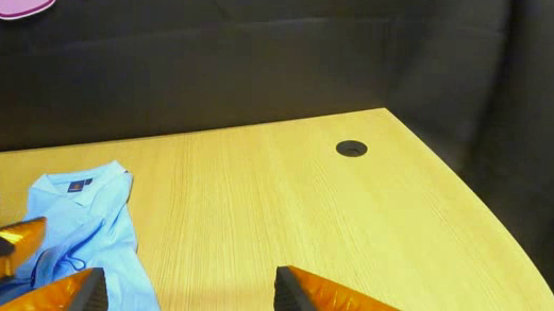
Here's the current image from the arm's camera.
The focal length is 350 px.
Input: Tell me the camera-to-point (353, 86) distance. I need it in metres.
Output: 0.642 m
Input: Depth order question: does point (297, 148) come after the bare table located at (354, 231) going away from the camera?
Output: yes
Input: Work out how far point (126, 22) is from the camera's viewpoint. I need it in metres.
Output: 0.456 m
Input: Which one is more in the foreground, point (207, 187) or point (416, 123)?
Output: point (207, 187)
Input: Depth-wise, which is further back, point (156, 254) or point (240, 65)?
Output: point (240, 65)
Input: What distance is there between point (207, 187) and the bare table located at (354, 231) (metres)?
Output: 0.209 m
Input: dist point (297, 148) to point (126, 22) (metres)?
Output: 0.353 m
